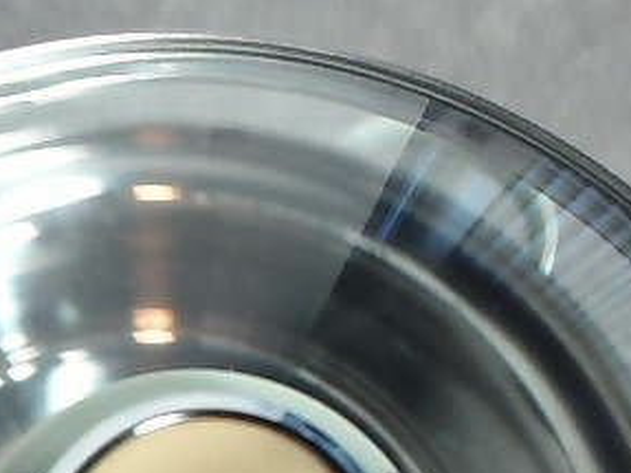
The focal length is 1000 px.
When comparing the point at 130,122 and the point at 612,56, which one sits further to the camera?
the point at 612,56

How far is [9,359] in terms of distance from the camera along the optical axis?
0.206 metres

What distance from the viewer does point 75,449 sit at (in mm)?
107

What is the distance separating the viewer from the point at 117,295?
211 millimetres

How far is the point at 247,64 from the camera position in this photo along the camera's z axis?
19.6 cm

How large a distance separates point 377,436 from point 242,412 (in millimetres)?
107

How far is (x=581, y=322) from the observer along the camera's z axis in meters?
0.197

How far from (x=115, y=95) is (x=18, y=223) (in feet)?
0.108

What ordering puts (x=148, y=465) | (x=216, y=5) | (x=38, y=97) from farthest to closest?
(x=216, y=5) > (x=38, y=97) > (x=148, y=465)

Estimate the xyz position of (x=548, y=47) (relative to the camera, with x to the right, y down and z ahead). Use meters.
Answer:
(0.106, -0.087, 0.486)

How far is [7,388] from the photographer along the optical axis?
0.206m

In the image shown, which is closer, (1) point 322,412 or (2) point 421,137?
(1) point 322,412

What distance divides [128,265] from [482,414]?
8.0 cm

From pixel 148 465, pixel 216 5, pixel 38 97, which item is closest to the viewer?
pixel 148 465

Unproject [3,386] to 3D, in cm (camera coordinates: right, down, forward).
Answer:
(-6.6, 3.2, 20.5)

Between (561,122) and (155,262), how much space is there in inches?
11.61

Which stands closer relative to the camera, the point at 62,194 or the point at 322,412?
the point at 322,412

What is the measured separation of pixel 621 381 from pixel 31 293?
11.9 cm

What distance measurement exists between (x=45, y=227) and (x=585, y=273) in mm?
107

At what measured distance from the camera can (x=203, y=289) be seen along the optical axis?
214 millimetres

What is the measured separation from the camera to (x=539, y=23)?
0.493m

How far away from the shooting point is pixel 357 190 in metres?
0.206

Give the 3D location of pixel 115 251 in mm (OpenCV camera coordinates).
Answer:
(-42, 3, 208)
